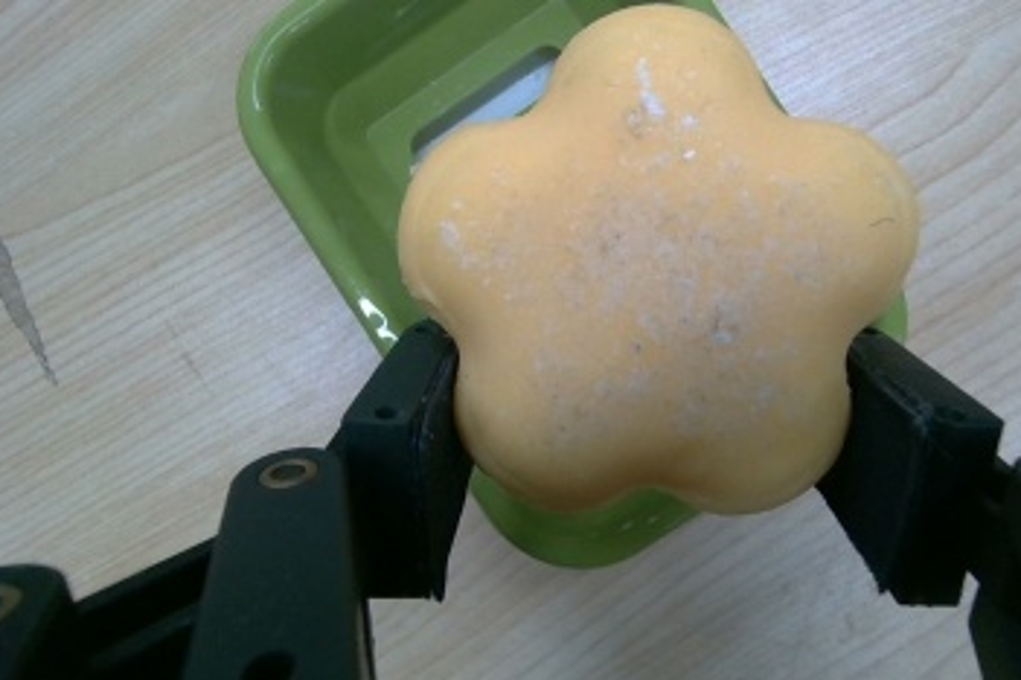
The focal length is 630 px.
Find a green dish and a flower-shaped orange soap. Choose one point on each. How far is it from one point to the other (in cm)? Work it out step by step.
Green dish: pixel (370, 74), depth ≈ 14.7 cm
Flower-shaped orange soap: pixel (655, 233), depth ≈ 7.1 cm
Offset in the image plane ≈ 7.6 cm
Depth offset = 14.7 − 7.1 = 7.6 cm
Distance = √(offset in the image plane² + depth offset²) = √(7.6² + 7.6²) = 10.7 cm
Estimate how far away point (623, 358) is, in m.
0.07
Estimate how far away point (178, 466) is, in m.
0.17
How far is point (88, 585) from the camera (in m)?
0.17
